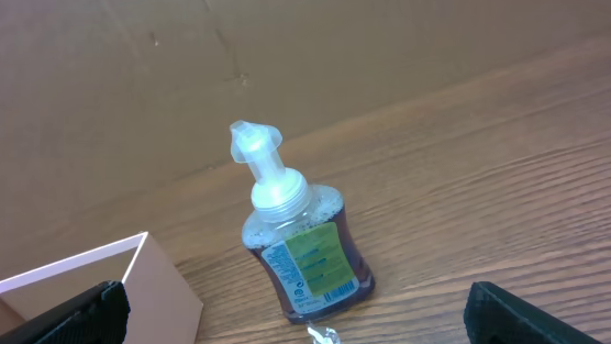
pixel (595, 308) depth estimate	0.24 m
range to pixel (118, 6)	0.51 m
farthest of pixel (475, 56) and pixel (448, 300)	pixel (475, 56)
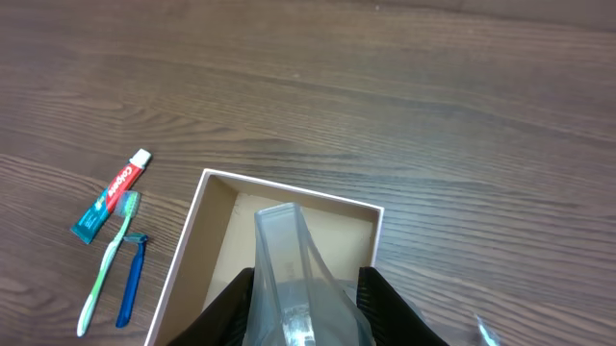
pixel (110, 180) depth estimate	0.45 m
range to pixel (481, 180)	0.39 m
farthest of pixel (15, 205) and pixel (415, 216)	pixel (15, 205)
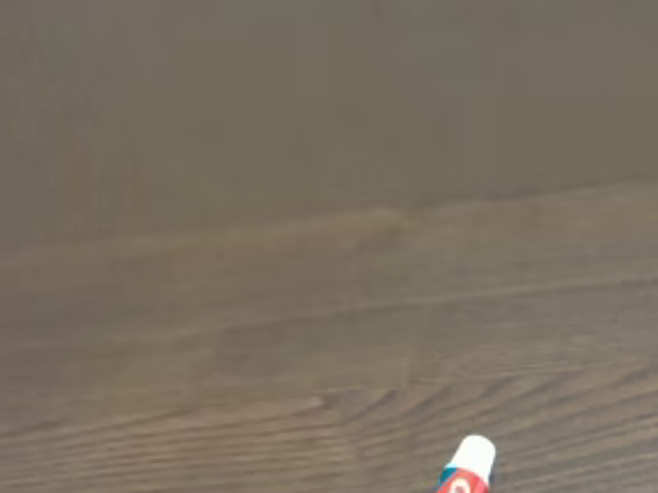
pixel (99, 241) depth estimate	0.66 m
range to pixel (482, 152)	0.59 m
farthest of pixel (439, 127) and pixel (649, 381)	pixel (439, 127)
